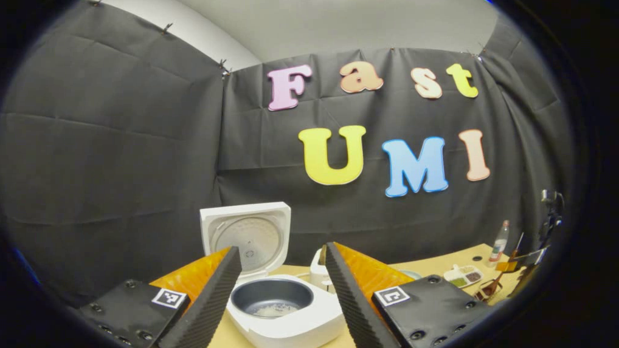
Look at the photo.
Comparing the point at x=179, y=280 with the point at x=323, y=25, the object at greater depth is the point at x=323, y=25.
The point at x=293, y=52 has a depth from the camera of 259.9 cm.
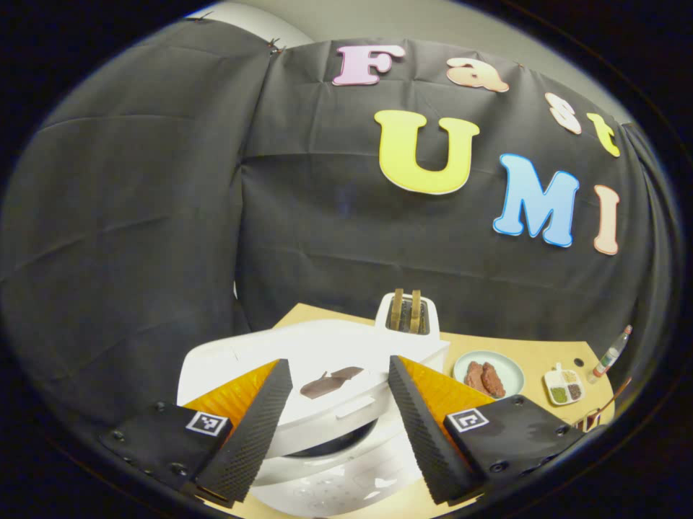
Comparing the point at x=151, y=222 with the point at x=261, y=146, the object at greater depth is the point at x=261, y=146.
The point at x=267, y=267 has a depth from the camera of 88.8 cm.
